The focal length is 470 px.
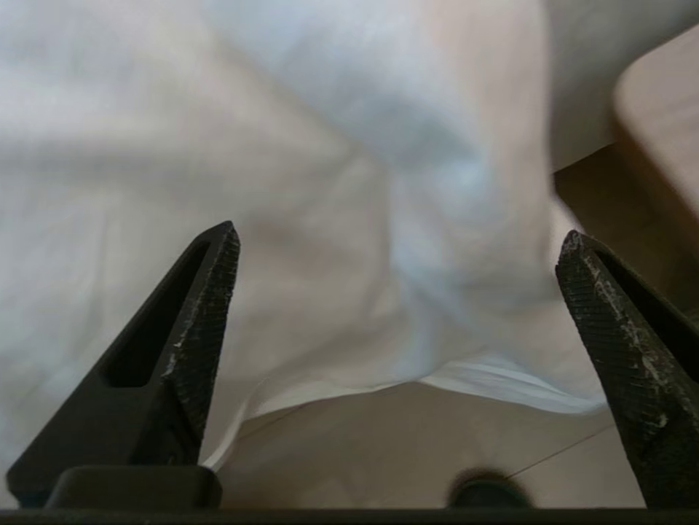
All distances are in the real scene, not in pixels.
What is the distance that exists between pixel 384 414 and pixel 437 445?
0.084m

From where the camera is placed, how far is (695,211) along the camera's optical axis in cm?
16.9

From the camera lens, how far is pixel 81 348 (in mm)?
133

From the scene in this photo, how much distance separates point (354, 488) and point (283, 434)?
13.0cm

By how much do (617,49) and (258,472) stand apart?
0.687 meters

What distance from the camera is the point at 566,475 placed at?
606mm

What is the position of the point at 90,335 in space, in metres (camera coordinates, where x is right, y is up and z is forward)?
(-0.071, -0.020, 0.131)

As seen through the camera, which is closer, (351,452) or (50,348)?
(50,348)

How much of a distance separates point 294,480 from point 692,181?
0.655m

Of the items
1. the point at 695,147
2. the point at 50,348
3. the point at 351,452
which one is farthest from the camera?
the point at 351,452

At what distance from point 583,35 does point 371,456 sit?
23.67 inches

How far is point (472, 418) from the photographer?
64.7 centimetres

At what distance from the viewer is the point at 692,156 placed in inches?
6.81

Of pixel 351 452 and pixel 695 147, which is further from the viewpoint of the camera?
pixel 351 452

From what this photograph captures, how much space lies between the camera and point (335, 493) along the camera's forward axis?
667mm

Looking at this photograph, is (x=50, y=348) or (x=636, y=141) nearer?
(x=50, y=348)

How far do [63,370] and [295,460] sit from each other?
61.2cm

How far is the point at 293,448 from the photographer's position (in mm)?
694

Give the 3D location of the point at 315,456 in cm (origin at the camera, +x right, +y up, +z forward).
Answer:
(-5.0, -28.3, 68.4)

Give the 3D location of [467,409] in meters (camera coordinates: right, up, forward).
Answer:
(0.166, -0.206, 0.651)

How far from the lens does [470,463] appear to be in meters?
0.635

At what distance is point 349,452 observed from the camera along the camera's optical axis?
2.214 feet

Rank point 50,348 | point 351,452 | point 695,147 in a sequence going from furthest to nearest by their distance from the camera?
point 351,452 > point 695,147 > point 50,348
